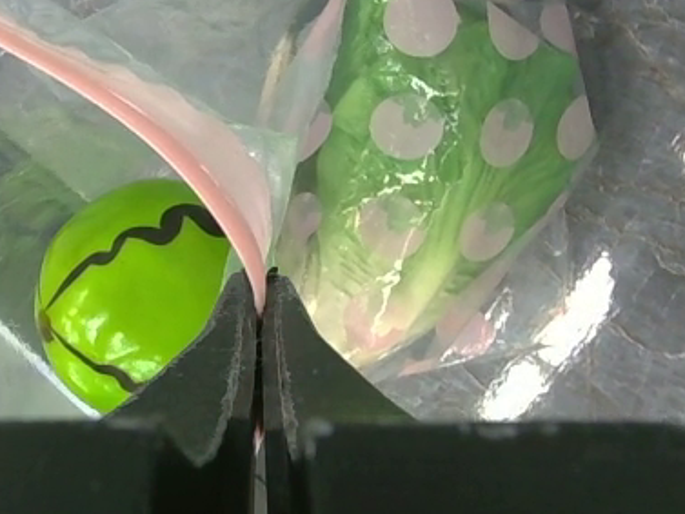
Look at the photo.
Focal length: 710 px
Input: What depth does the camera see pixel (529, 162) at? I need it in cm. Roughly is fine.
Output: Close to 26 cm.
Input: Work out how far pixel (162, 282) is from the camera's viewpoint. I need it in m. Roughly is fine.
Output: Looks like 0.19 m.
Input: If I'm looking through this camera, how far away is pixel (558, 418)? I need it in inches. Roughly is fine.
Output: Depth: 15 in.
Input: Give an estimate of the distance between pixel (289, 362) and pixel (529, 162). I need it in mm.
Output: Looks like 183 mm.
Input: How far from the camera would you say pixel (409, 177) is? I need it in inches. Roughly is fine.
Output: The camera is 9 in from pixel (409, 177).
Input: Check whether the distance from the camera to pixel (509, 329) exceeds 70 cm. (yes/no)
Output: No.
